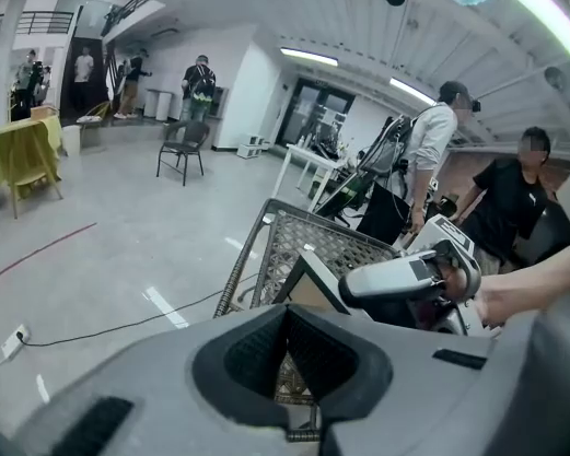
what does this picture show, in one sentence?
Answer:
a gripper's-eye view of a large white-walled room where several people stand among tables and chairs while someone's hand holds a grey device up close.
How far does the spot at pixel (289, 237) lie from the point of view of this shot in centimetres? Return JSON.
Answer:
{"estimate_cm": 47.7}
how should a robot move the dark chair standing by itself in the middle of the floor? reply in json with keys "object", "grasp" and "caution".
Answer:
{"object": "dark chair", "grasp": "hold it firmly by the top of the backrest or an armrest", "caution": "move it slowly so it doesn't tip, and keep clear of the people nearby"}
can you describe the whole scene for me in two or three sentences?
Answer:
it's a wide, fisheye view of a bright indoor space with a pale floor, white walls and long ceiling lights. several people are standing around, some in the background and two closer on the right, with chairs and tables scattered about. in the foreground there's a grey gripper, and a hand reaches in from the right holding a grey and white device.
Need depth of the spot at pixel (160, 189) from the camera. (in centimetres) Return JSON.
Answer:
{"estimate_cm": 146.2}
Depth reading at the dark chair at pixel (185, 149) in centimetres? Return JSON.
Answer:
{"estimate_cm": 156.6}
